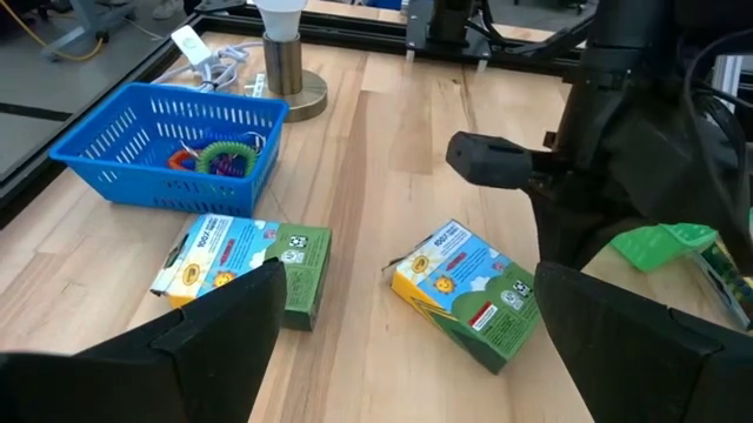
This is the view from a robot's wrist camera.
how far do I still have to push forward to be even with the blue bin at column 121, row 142 24.2 centimetres
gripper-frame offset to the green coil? Left: 13.5 centimetres, up: 0.2 centimetres and forward: 21.1 centimetres
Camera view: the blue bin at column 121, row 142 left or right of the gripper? Left
